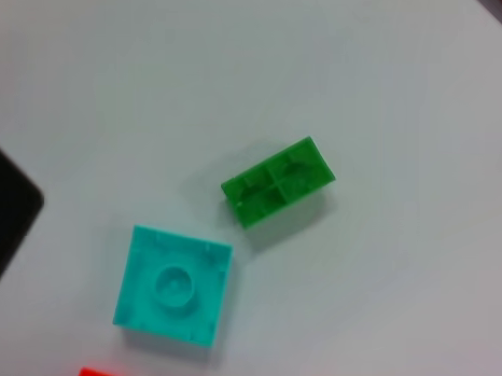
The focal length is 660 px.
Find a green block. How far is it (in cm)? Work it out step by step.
Location: (295, 172)
Opposite edges: (232, 207), (322, 158)
Size in pixels = √((322 − 232)² + (207 − 158)²) = 102 px
Actual size ≈ 3.2 cm
Depth = focal length × actual size ÷ size in pixels = 660 × 3.2 ÷ 102 = 20.7 cm
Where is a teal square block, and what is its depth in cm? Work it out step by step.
Location: (176, 275)
Opposite edges: (124, 275), (223, 297)
Size in pixels = √((223 − 124)² + (297 − 275)²) = 101 px
Actual size ≈ 3.1 cm
Depth = focal length × actual size ÷ size in pixels = 660 × 3.1 ÷ 101 = 20.3 cm
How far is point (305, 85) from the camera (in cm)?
21.8
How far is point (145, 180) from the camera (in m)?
0.218
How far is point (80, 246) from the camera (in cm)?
21.7
